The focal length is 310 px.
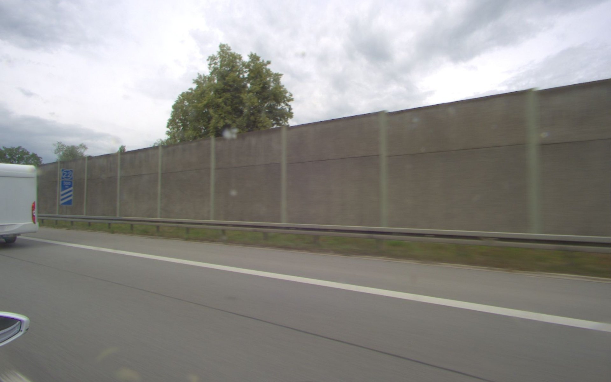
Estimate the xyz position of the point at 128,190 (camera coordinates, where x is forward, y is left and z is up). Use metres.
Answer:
(17.99, 10.20, 0.33)

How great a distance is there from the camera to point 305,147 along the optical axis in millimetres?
11770

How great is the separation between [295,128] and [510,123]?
698cm

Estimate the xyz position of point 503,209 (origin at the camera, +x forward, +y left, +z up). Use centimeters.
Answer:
(844, -534, -34)

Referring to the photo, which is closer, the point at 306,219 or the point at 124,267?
the point at 124,267

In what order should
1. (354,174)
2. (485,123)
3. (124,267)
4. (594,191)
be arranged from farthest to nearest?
(354,174) > (485,123) > (594,191) > (124,267)

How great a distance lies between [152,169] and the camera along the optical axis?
16.9 m

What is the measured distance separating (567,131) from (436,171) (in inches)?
125

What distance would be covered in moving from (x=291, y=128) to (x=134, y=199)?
1107 cm

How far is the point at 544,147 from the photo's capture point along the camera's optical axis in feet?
26.4

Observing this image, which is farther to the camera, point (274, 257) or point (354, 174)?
point (354, 174)

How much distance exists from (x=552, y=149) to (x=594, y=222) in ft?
6.29

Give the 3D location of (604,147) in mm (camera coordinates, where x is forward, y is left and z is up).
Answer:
(7460, -7125, 1135)

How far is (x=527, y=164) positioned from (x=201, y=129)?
3088 centimetres

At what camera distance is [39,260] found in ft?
25.1

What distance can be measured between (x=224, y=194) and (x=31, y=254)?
22.4 feet

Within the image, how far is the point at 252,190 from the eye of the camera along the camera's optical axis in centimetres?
1307

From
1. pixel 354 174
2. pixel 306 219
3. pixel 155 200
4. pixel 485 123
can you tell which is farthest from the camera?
pixel 155 200

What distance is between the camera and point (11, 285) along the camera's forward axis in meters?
5.46

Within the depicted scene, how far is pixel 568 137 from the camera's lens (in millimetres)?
7807

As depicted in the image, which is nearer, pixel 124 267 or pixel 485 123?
pixel 124 267

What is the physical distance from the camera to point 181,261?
7.60 metres

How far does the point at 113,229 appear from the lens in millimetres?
15005
